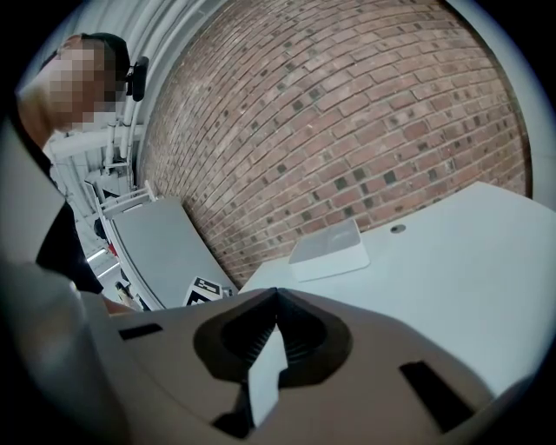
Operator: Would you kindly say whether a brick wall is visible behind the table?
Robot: Yes, it is.
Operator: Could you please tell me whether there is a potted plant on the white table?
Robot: No, there isn't.
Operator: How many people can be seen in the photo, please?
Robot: One person.
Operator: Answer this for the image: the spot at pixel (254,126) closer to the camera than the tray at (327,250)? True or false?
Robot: false
